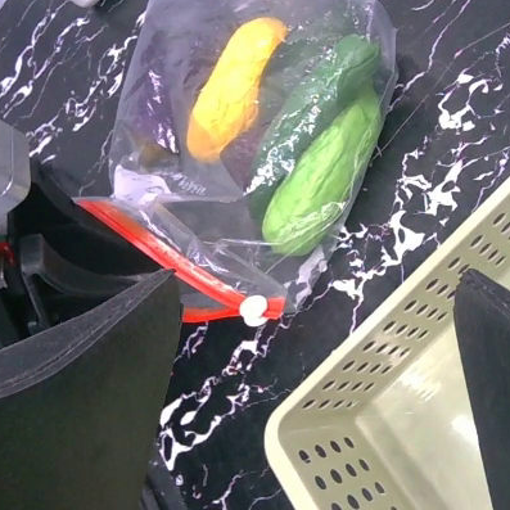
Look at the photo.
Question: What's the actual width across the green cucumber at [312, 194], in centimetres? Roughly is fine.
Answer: 4

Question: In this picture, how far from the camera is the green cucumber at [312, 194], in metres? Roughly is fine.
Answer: 0.35

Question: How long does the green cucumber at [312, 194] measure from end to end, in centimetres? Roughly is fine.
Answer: 11

